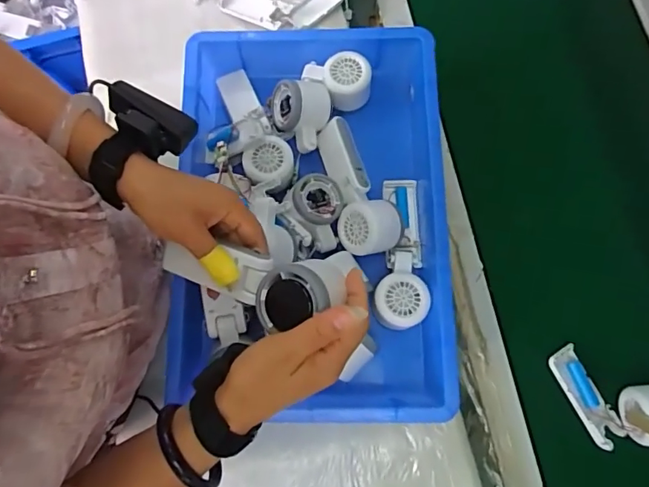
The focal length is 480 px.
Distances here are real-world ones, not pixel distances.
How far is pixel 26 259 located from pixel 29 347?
0.054m

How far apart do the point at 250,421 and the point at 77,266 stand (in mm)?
160

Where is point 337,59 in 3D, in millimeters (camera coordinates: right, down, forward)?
(14, -219, 564)

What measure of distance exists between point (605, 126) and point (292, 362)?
0.664m

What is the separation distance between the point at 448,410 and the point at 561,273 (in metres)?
0.434

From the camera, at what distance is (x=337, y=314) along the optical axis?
0.323 meters

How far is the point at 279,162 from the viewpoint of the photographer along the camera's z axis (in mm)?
538

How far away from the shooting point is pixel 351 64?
0.560 m

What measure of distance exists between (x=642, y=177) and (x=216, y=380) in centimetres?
70.4

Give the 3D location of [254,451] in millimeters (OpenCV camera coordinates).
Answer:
(-78, 229, 536)

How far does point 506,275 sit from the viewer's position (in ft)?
2.687

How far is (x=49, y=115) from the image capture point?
365 millimetres

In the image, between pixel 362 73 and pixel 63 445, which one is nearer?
pixel 63 445

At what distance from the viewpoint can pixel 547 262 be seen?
0.804m

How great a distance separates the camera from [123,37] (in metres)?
0.672

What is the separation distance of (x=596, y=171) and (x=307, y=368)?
65.0 centimetres

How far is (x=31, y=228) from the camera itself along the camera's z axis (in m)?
0.285

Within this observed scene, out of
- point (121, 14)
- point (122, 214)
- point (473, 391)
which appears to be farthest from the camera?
point (121, 14)

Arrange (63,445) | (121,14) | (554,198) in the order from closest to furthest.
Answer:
(63,445)
(121,14)
(554,198)

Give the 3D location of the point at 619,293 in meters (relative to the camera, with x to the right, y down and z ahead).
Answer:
(0.453, 0.076, 0.760)

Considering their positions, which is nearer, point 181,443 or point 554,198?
point 181,443

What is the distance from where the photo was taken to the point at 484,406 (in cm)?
53.6
